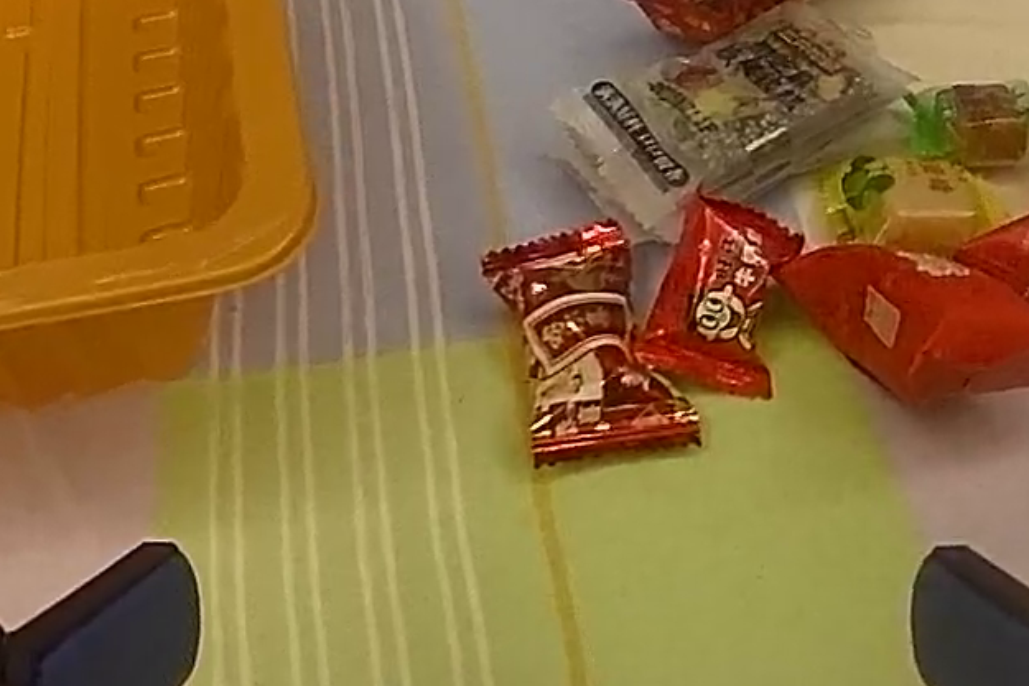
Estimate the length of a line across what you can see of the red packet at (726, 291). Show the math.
Physical size ~ 3.8 cm
Edges: (698, 383), (752, 209)
Apparent size = sqrt((752 - 698)**2 + (383 - 209)**2) = 182 px
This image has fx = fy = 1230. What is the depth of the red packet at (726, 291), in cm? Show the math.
Depth = focal length * physical size / apparent size = 1230 * 3.8 / 182 = 25.7 cm
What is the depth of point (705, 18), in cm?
31.1
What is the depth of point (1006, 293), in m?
0.235
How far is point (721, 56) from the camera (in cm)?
29.8
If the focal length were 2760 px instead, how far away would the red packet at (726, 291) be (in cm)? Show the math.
Depth = focal length * physical size / apparent size = 2760 * 3.8 / 182 = 57.6 cm
